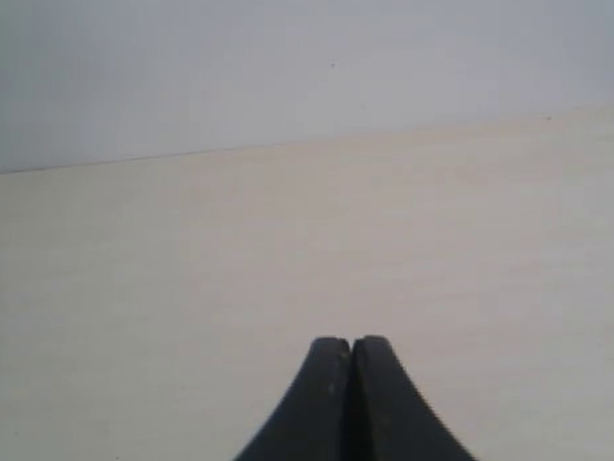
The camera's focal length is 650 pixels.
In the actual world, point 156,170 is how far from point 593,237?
It's about 405 mm.
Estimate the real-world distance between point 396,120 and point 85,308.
The distance is about 368 mm.
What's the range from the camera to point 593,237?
488 mm.
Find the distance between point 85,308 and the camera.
Depth: 469 mm.
